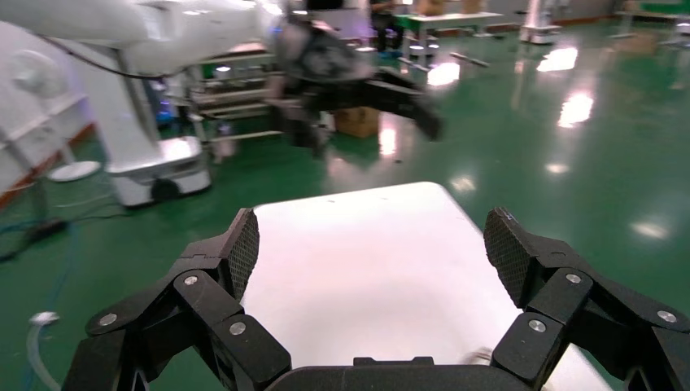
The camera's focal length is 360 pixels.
From this vantage point, how far off is the spot at pixel (57,303)?
A: 3.2 metres
B: 6.9 metres
C: 1.5 metres
C
Please report the distance between the lens and the spot at pixel (500,140).
A: 2.4 metres
B: 0.9 metres
C: 0.5 metres
D: 1.4 metres
A
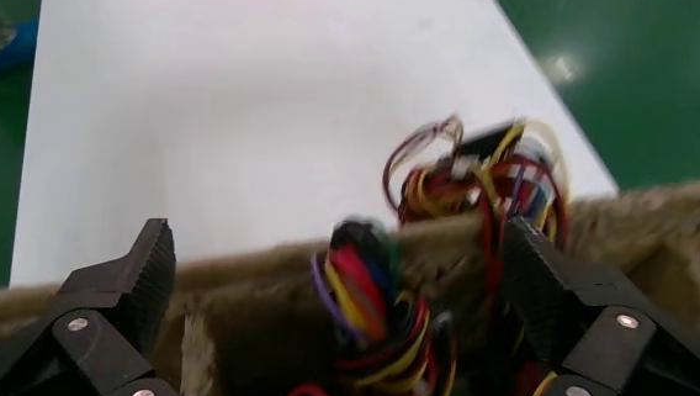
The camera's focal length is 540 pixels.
From this vantage point, how far off is the spot at pixel (688,3)?
A: 3.3 metres
B: 1.6 metres
C: 0.8 metres
D: 6.7 metres
B
Please report the distance between the lens and the spot at pixel (636,53).
A: 2.2 metres
B: 0.7 metres
C: 1.5 metres
D: 1.0 metres
C
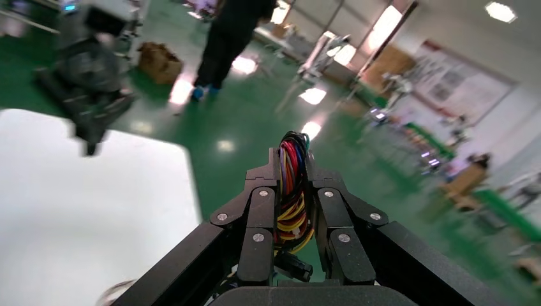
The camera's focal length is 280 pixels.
From this vantage point, how far off is the spot at pixel (312,126)?
A: 6.1 metres
B: 3.6 metres
C: 2.1 metres
B
Please report the distance between the lens and the spot at pixel (131,228).
A: 0.7 metres
B: 1.4 metres
A
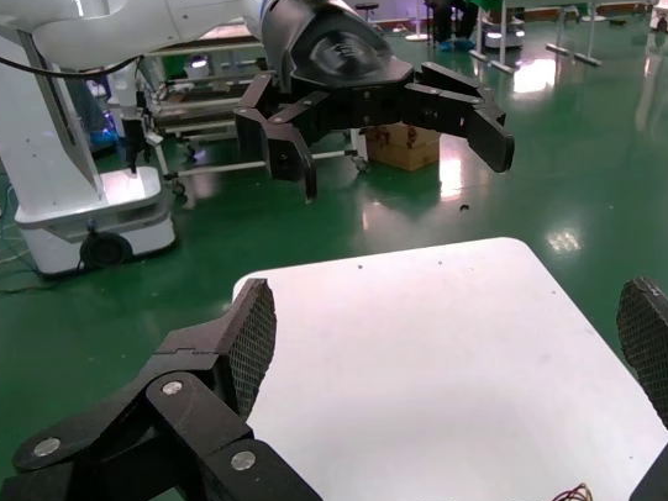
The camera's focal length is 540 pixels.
From this vantage point, how far off is the spot at pixel (32,158)?
A: 0.9 metres
B: 1.3 metres
C: 1.9 metres
C
Please report the distance between the lens and the spot at pixel (661,138).
A: 2.6 metres
B: 5.4 metres
A
